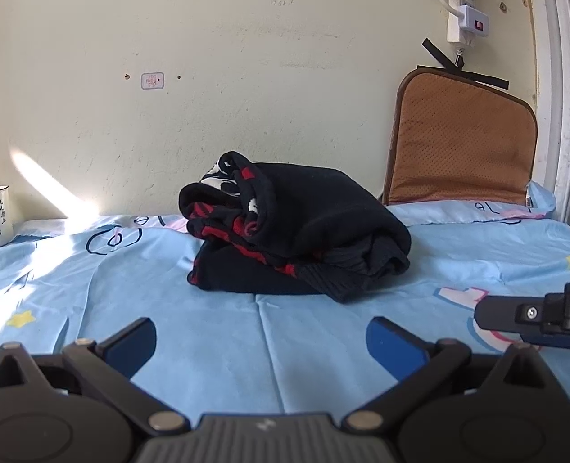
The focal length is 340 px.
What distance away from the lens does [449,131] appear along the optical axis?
1.623 feet

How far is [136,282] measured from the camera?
0.934 ft

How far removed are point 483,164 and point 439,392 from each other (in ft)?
1.915

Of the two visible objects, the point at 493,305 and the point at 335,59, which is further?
the point at 335,59

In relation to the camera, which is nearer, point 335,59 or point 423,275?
point 423,275

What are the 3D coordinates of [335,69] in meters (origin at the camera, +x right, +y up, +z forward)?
(0.078, 0.242, 0.457)

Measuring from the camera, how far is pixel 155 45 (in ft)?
1.306

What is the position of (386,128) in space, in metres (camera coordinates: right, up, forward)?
(0.163, 0.164, 0.501)

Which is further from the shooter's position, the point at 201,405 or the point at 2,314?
the point at 2,314

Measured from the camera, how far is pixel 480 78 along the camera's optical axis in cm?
49.5

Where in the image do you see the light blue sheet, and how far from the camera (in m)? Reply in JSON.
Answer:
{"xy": [212, 338], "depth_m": 0.215}

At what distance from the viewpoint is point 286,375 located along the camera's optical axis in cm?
18.5

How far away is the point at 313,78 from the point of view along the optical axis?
45.6 centimetres

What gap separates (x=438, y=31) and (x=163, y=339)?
23.56 inches

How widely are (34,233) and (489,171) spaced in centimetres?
76.8

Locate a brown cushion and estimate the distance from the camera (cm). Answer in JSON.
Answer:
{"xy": [459, 141], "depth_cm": 50.4}

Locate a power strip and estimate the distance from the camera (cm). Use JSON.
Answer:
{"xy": [462, 1], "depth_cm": 40.2}

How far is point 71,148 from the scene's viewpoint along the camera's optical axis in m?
0.420

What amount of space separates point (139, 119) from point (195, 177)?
0.402 feet

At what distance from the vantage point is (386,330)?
12.2cm
